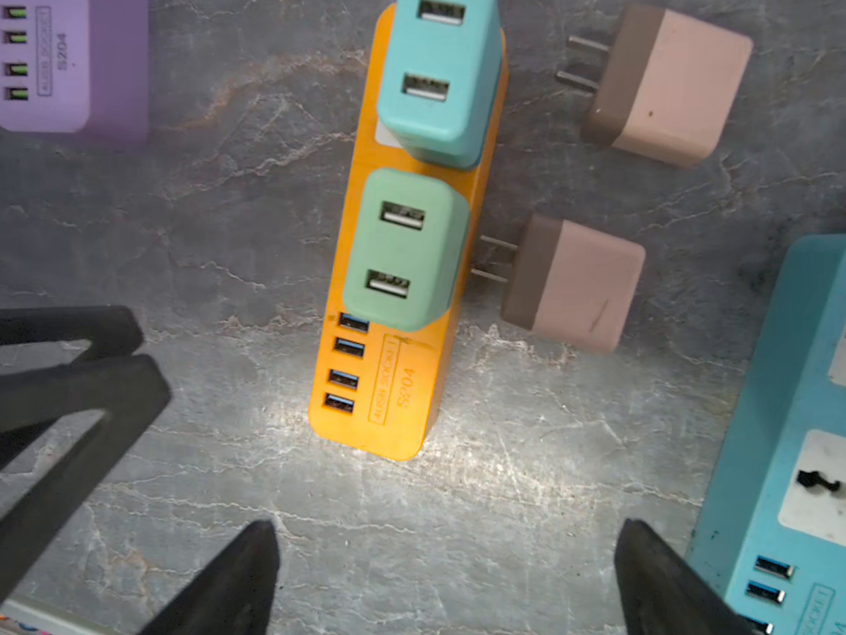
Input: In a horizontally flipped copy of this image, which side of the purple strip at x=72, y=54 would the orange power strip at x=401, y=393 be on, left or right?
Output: left
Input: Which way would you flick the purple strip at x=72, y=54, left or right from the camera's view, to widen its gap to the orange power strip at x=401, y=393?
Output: left
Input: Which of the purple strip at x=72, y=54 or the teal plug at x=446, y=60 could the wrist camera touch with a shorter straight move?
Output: the teal plug
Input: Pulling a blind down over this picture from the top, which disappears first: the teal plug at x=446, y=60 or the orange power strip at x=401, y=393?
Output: the teal plug
